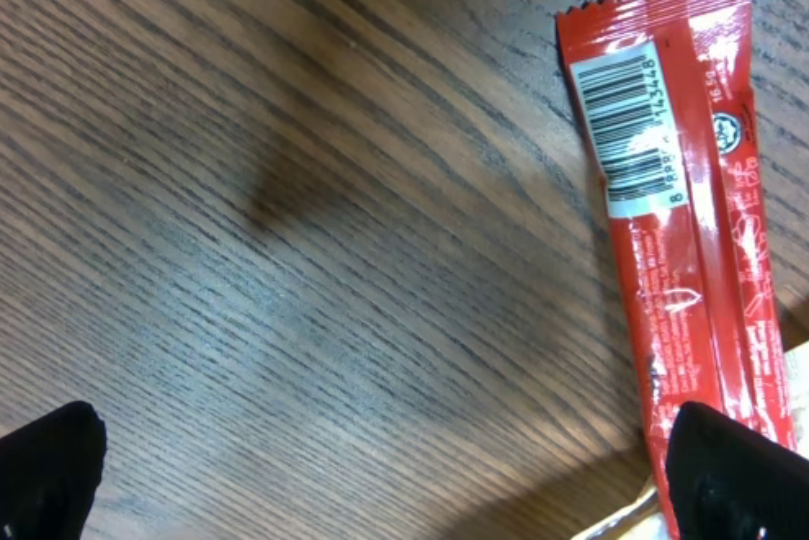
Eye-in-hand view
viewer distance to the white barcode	4.1 inches
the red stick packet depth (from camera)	4.0 inches
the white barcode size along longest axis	1.3 inches
